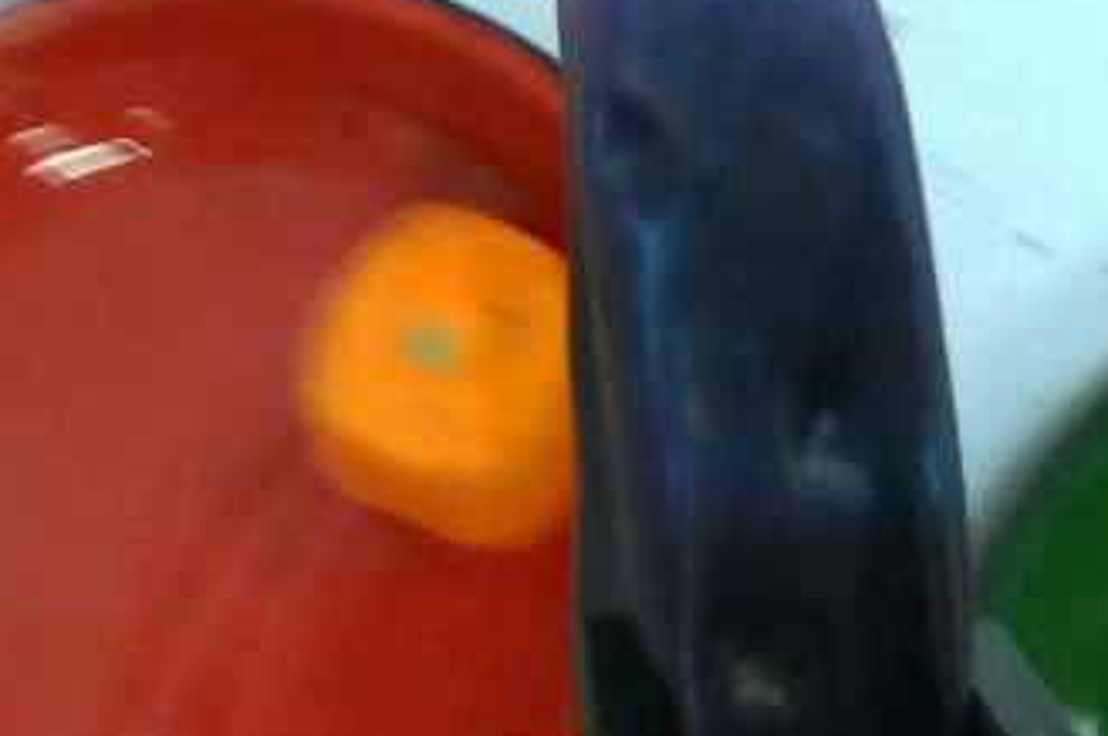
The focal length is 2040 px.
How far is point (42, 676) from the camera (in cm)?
43.9
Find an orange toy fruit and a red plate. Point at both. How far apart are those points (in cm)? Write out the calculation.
Orange toy fruit: pixel (434, 356), depth: about 38.7 cm
Red plate: pixel (11, 619), depth: about 44.4 cm
Difference in the image plane: about 10.7 cm
Depth difference = 44.4 - 38.7 = 5.7 cm
Distance = sqrt(difference in the image plane^2 + depth difference^2) = sqrt(10.7^2 + 5.7^2) = 12.1 cm
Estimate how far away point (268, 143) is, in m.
0.454
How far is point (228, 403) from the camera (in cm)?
44.6
